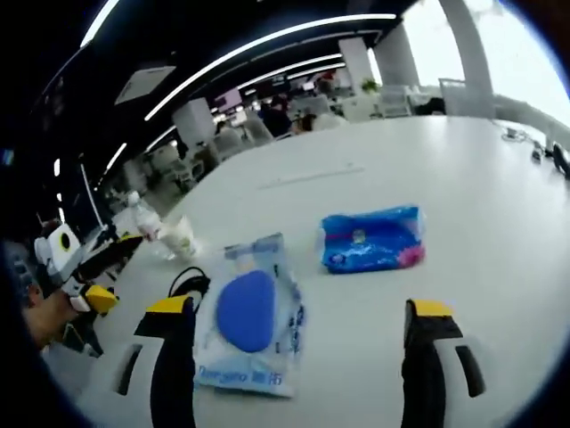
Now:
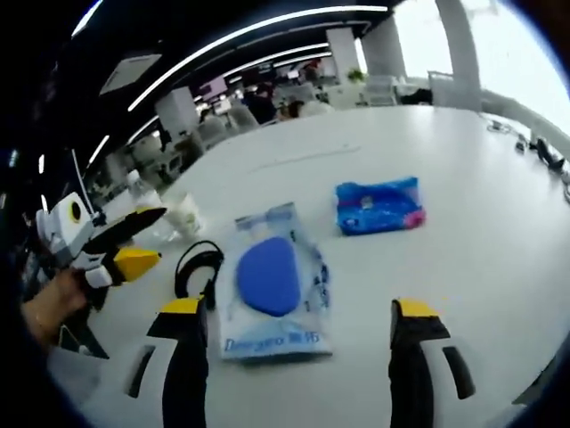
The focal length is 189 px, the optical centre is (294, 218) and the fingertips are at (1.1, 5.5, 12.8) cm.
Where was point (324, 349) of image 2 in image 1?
[284, 393]
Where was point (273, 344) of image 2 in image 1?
[237, 379]
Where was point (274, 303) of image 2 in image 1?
[247, 339]
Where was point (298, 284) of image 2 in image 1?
[273, 323]
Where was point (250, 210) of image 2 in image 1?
[243, 237]
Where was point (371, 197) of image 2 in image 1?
[364, 230]
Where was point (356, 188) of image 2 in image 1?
[346, 220]
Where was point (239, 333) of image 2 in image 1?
[211, 360]
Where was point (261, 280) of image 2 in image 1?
[238, 315]
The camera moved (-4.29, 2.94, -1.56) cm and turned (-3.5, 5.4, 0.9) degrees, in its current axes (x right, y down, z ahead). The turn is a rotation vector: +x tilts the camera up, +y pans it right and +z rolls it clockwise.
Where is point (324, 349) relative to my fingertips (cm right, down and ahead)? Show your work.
In image 1: (284, 393)
Lens distortion: too large to triangulate
Estimated depth: about 13.3 cm
Right of the camera: about 2.6 cm
Down from the camera: about 11.4 cm
Offset = (right, down, depth) - fingertips = (2.6, 11.4, 13.3) - (1.1, 5.5, 12.8) = (1.5, 5.9, 0.5) cm
Between the fingers? no
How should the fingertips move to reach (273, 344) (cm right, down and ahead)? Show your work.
In image 1: (237, 379)
Lens distortion: too large to triangulate
Estimated depth: about 13.8 cm
Right of the camera: about -1.9 cm
Down from the camera: about 11.1 cm
Offset = (right, down, depth) - fingertips = (-1.9, 11.1, 13.8) - (1.1, 5.5, 12.8) = (-3.0, 5.6, 1.0) cm
Between the fingers? no
